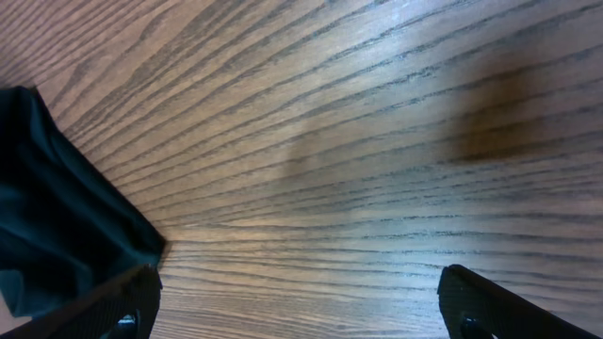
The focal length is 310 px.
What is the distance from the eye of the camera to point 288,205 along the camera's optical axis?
0.164 metres

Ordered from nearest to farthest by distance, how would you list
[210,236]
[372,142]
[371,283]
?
[372,142] < [371,283] < [210,236]

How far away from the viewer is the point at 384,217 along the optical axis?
0.144 meters

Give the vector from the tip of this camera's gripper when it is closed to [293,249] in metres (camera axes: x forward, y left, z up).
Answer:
(0.078, 0.003, -0.011)

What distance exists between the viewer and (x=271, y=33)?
0.444ft

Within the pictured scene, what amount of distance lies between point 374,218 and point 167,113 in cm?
12.9

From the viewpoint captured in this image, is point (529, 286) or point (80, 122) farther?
point (80, 122)

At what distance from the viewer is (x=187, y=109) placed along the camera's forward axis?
0.556 ft

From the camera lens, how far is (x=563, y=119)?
0.104 metres

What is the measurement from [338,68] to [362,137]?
0.103 feet

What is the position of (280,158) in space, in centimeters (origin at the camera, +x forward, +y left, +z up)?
(15.6, 0.9, 0.5)

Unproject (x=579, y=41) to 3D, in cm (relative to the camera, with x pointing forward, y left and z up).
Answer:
(9.6, -8.9, 4.0)

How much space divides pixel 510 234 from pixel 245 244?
136 millimetres

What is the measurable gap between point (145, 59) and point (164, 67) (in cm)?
1.4

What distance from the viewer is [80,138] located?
0.720 feet

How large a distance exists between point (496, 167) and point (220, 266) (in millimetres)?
168

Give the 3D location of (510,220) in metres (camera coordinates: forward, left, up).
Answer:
(0.121, -0.085, -0.021)

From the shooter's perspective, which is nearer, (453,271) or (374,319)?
(453,271)

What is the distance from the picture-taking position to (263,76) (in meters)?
0.144

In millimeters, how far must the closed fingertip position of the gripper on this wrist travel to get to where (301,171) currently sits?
67

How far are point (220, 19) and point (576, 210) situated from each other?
0.546 ft

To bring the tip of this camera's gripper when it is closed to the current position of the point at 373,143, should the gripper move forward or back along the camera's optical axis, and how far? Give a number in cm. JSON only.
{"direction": "forward", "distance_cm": 3.9}

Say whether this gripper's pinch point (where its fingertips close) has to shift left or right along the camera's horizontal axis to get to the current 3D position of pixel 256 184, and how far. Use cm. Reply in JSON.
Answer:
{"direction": "left", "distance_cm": 2.3}

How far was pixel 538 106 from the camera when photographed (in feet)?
0.346

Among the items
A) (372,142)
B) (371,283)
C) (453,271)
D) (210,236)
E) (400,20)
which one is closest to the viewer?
(453,271)

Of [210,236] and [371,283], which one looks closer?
[371,283]

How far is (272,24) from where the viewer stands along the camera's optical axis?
134mm
